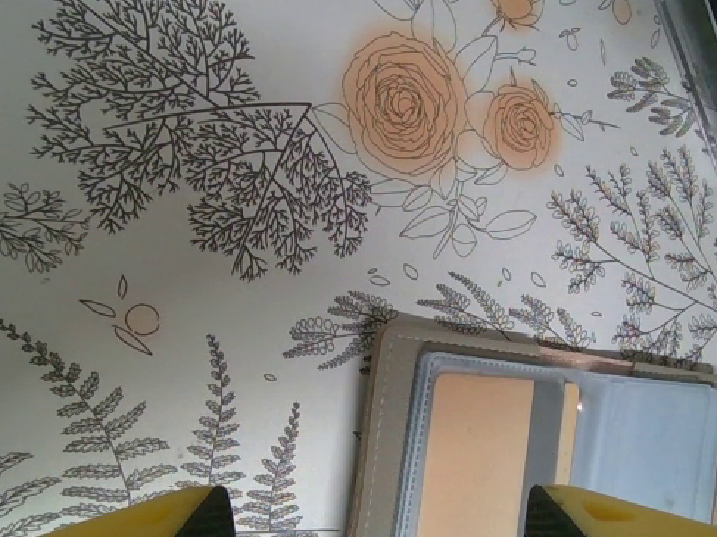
Between the spot at pixel (180, 115) and the spot at pixel (477, 387), the one that comes first in depth is the spot at pixel (180, 115).
From where the picture was taken, the floral table near (115, 318) is about 5 in away.
Looking at the spot at pixel (614, 493) and the spot at pixel (25, 305), the one further back is the spot at pixel (614, 493).
Measured in 3D, the distance from the spot at pixel (180, 115) to the floral table near (115, 318) is 2 in.
Straight-line distance, the spot at pixel (477, 387) to the spot at pixel (25, 305): 4 in.
The distance from the camera to the spot at pixel (172, 203) comes out to 5 in.
Between the spot at pixel (635, 474) and the spot at pixel (299, 414), the lens is nearest to the spot at pixel (299, 414).
The spot at pixel (172, 203) lies at a distance from the spot at pixel (635, 474) of about 7 in.
